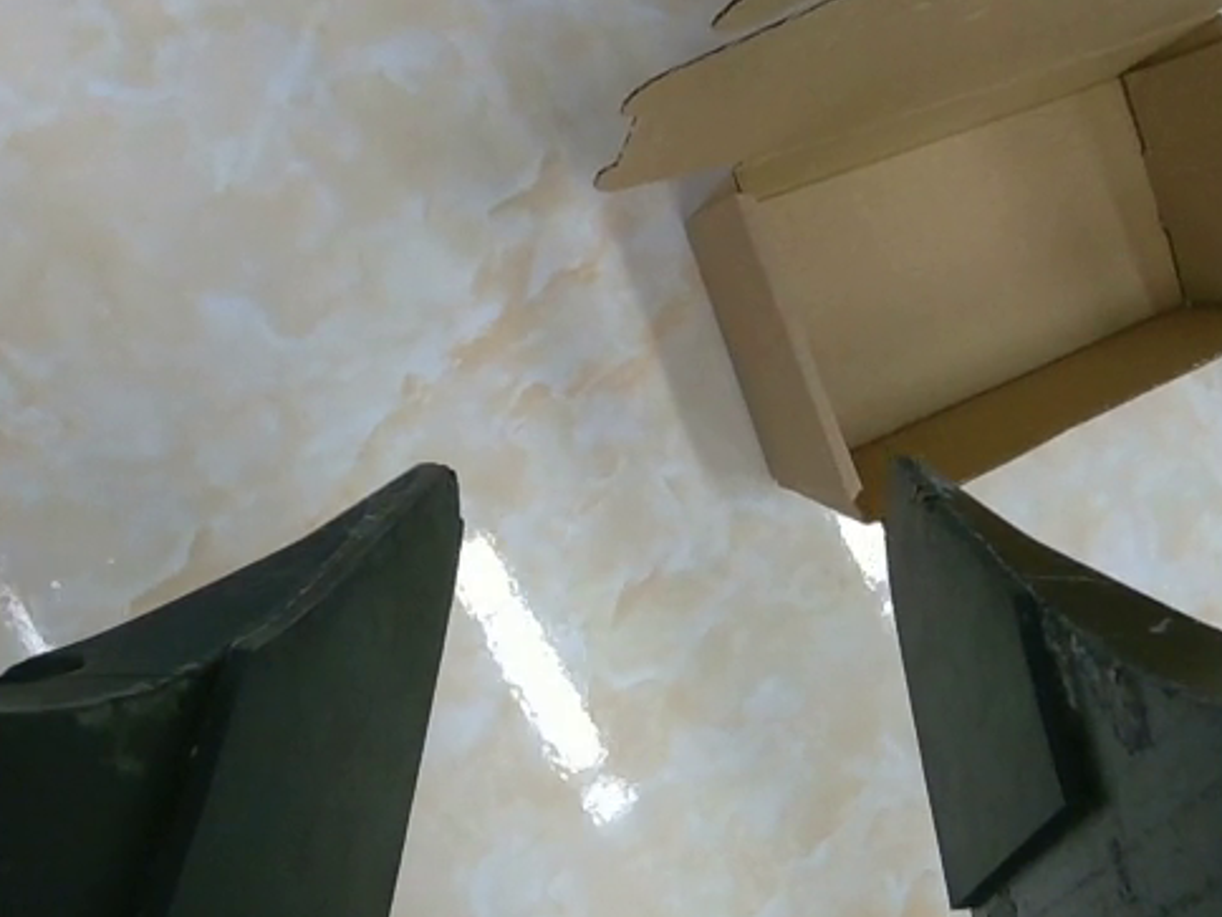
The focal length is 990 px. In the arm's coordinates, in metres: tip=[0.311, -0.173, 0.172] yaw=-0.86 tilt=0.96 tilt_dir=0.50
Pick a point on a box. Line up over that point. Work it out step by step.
Box: at (1006, 208)
Spot straight below the gripper: (529, 452)
Offset right in the picture: about 0.166 m
Offset up in the picture: about 0.084 m
Picture right, in the arm's axes = (cos(yaw), sin(yaw)) = (cos(-0.86), sin(-0.86)) = (0.652, -0.758)
Picture up, in the arm's axes = (-sin(yaw), cos(yaw)) = (0.758, 0.652)
Move = offset right * picture right + offset up * picture up = 0.166 * (0.652, -0.758) + 0.084 * (0.758, 0.652) = (0.172, -0.071) m
New position = tip + move = (0.311, -0.173) + (0.172, -0.071) = (0.483, -0.244) m
Distance to move = sqrt(0.172^2 + (-0.071)^2) = 0.186 m
Lined up before moving (within 0.02 m)? 0.186 >= 0.02, so no
